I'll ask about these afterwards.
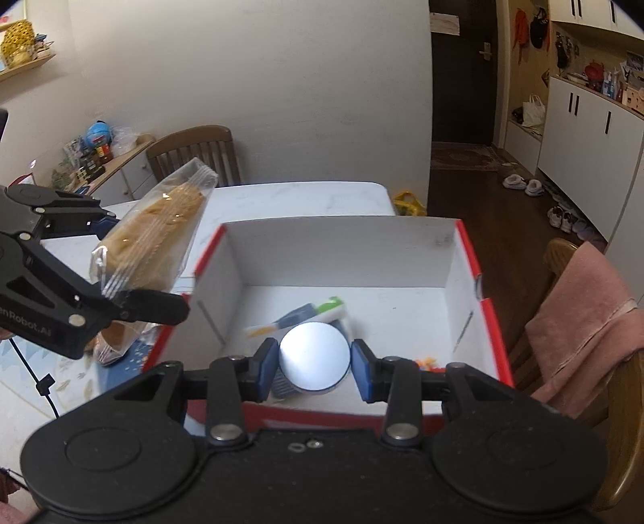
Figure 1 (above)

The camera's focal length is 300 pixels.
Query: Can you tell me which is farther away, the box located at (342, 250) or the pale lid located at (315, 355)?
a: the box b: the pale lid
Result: a
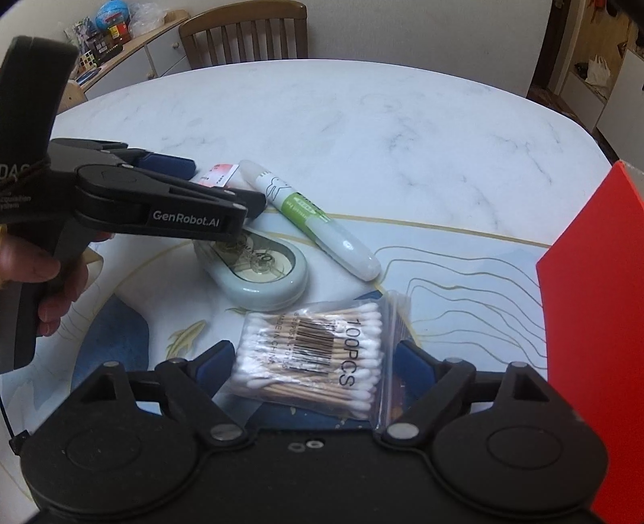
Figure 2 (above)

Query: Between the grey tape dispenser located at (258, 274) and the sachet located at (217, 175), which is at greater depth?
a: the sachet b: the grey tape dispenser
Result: a
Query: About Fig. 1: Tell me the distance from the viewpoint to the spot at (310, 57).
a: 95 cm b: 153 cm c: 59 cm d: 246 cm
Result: a
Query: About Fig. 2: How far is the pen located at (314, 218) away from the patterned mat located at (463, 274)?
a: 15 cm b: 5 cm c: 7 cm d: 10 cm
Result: d
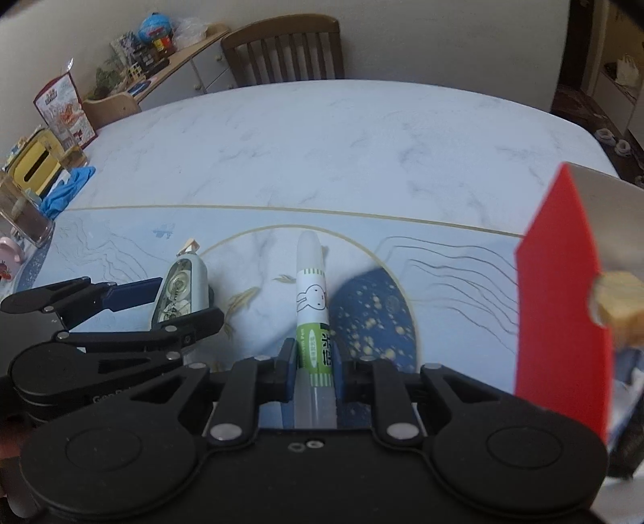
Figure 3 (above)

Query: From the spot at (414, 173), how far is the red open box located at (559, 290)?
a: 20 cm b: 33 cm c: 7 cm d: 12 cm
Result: a
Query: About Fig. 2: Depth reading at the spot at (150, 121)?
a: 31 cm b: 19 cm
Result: a
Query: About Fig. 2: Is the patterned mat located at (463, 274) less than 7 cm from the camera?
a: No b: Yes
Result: a
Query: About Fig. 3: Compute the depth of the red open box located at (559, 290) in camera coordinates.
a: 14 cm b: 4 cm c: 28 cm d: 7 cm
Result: a
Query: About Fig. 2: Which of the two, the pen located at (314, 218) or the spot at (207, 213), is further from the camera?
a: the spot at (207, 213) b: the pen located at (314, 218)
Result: b
